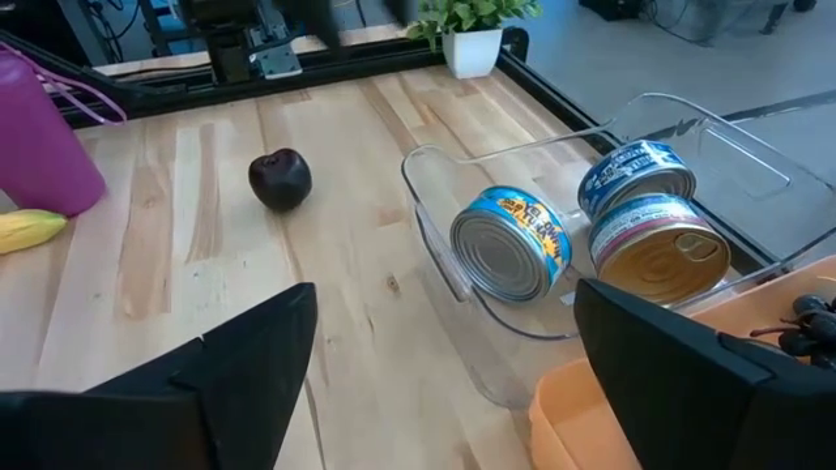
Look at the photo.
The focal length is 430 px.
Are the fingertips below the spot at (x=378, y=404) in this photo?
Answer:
No.
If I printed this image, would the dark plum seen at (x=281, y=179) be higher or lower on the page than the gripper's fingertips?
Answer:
The dark plum seen at (x=281, y=179) is higher in the image.
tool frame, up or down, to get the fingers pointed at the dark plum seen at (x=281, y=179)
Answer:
Move the gripper down.
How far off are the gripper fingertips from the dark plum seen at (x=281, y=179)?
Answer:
30.9 centimetres, roughly.
